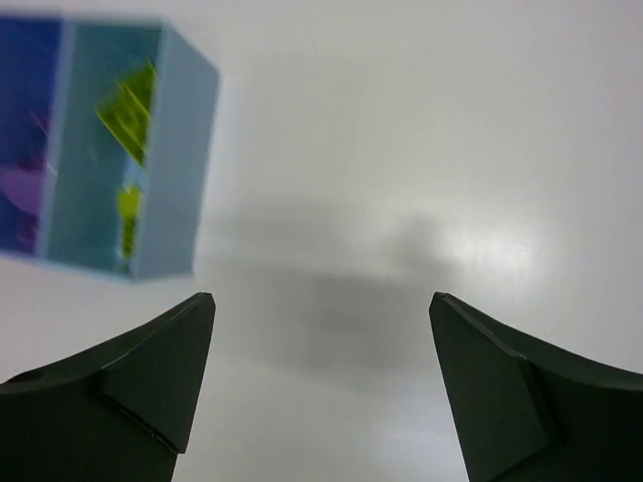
Checking: how far is the spot at (606, 49) from my camera right now?
Answer: About 25.9 cm.
Can you tell me which is farther away, the spot at (401, 57) or the spot at (588, 420)?
Answer: The spot at (401, 57).
Is the spot at (113, 447) farther from the camera than the spot at (146, 31)?
Answer: No.
What depth would a depth sensor at the camera report for the spot at (77, 188)?
Answer: About 27.8 cm.
